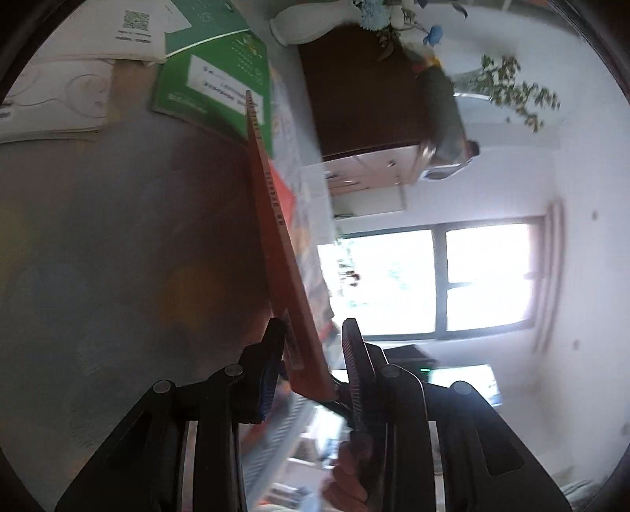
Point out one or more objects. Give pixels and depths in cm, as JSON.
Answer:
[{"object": "green book", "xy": [221, 79], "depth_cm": 16.7}]

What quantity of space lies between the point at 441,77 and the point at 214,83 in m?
0.48

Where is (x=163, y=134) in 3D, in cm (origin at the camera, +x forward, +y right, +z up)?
(12.4, -10.2, 8.7)

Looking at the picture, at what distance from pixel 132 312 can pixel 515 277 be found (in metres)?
2.29

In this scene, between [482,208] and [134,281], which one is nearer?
[134,281]

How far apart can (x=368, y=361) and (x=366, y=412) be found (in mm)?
25

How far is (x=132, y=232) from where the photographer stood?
0.11 meters

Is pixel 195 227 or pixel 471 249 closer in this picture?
pixel 195 227

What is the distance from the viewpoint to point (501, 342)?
62.30 inches

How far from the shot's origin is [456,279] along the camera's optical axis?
5.775 feet

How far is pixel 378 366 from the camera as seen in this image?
8.8cm

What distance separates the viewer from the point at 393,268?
197.1 centimetres

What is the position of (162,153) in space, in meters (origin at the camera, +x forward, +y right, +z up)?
(0.125, -0.100, 0.072)

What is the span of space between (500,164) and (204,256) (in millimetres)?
1971

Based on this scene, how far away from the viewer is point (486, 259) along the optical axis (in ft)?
5.25

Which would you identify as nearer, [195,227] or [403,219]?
[195,227]

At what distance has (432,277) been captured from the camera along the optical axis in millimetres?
1857

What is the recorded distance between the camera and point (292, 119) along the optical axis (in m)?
0.33
